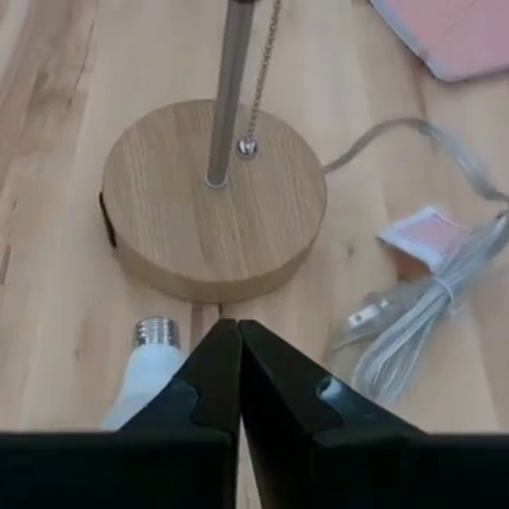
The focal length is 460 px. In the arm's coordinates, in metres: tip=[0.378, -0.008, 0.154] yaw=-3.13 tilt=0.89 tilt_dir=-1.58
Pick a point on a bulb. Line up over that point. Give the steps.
Bulb: at (156, 358)
Where the gripper would land: (207, 439)
Offset right in the picture ≈ -0.028 m
Offset up in the picture ≈ 0.033 m
Picture right, in the arm's axes = (cos(yaw), sin(yaw)) = (cos(-3.13), sin(-3.13)) = (-1.000, -0.012)
Picture up, in the arm's axes = (-sin(yaw), cos(yaw)) = (0.012, -1.000)
Move = offset right * picture right + offset up * picture up = -0.028 * (-1.000, -0.012) + 0.033 * (0.012, -1.000) = (0.028, -0.033) m
New position = tip + move = (0.378, -0.008) + (0.028, -0.033) = (0.406, -0.041) m
Distance to move = sqrt(0.028^2 + (-0.033)^2) = 0.043 m
Lined up before the move (within 0.02 m)? 0.043 >= 0.02, so no
